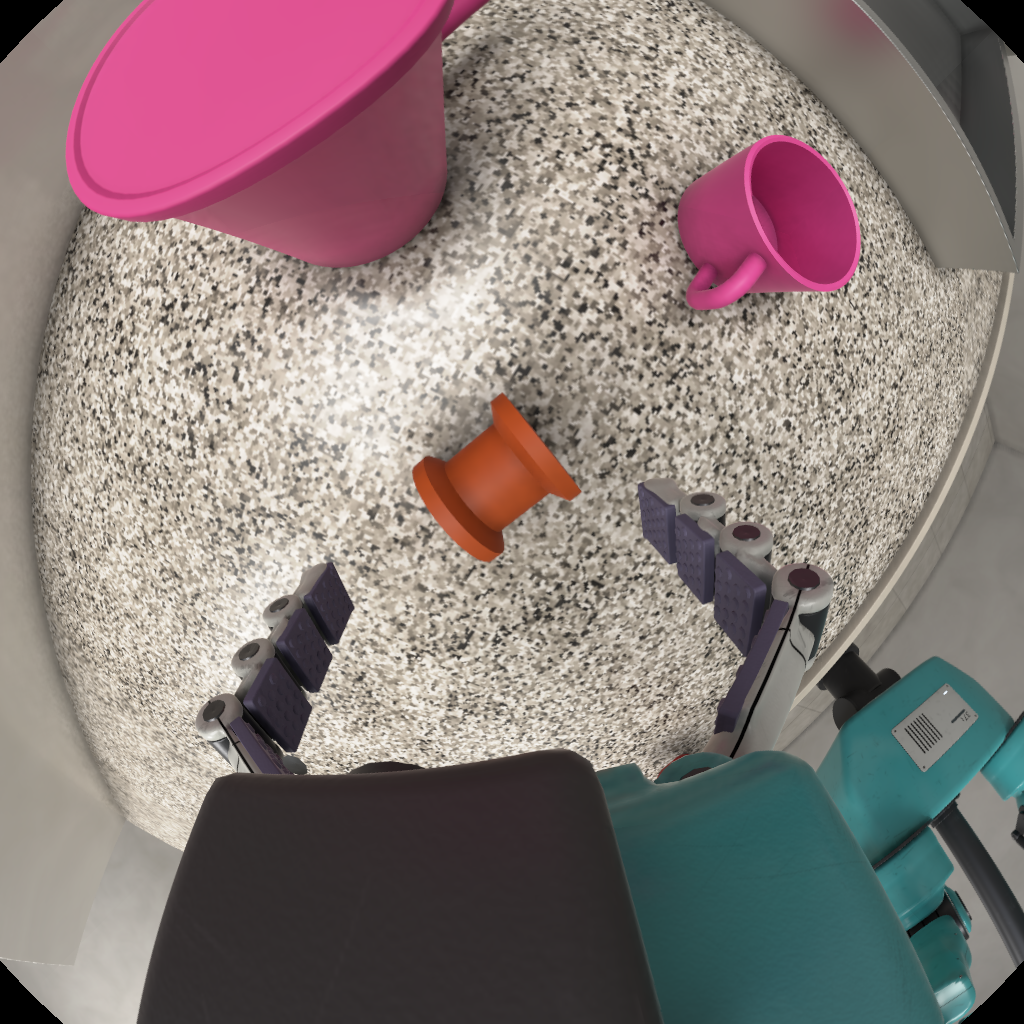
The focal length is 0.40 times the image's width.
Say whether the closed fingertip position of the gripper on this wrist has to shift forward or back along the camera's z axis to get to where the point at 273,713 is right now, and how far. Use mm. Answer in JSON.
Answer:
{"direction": "back", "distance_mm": 64}

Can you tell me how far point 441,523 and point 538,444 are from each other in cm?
5.9

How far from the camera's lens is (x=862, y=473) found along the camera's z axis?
28.7 centimetres

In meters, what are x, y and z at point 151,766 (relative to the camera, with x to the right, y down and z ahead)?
(-0.571, 0.403, 0.378)

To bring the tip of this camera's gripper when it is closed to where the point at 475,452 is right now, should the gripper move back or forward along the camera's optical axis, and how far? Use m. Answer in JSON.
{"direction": "forward", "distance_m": 0.054}

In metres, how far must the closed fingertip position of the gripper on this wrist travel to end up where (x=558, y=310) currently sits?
0.154

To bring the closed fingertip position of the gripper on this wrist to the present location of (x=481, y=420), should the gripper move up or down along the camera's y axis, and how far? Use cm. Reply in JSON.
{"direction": "up", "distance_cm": 6.9}

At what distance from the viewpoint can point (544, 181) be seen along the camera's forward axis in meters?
0.187

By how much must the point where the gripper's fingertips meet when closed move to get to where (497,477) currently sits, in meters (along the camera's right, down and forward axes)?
(0.002, -0.030, 0.048)

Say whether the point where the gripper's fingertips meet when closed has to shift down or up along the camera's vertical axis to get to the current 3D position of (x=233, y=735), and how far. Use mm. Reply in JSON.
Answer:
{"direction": "down", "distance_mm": 38}

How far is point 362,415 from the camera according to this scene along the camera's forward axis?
0.233m

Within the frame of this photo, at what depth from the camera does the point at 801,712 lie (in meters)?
1.929

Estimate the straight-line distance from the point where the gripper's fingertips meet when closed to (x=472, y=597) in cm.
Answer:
15.1

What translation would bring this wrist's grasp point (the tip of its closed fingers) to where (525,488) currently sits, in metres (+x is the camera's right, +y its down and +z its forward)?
(0.016, -0.025, 0.052)

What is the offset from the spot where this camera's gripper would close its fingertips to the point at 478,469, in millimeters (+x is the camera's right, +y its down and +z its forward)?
(-7, -34, 50)

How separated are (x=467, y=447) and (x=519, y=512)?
4.3cm

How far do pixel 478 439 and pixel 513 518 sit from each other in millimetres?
45

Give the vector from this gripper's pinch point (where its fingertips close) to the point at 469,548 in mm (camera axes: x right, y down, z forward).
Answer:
(-12, 4, 51)

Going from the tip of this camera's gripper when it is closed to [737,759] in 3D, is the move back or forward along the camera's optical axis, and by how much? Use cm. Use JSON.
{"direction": "back", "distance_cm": 11.2}

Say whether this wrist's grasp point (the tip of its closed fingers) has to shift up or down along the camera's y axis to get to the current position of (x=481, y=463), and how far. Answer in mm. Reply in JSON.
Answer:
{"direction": "up", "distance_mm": 37}
